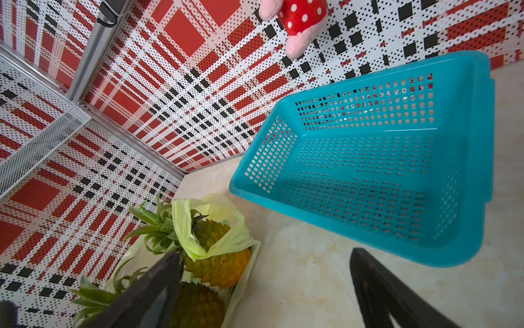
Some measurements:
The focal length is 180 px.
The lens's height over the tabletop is thirty-one centimetres.
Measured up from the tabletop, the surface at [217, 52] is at twenty-seven centimetres.
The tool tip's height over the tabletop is twenty-three centimetres.
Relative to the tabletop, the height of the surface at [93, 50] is forty-five centimetres.
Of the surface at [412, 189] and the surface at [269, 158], the surface at [412, 189] is lower.
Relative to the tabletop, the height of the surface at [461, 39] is four centimetres.
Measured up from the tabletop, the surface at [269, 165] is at five centimetres.
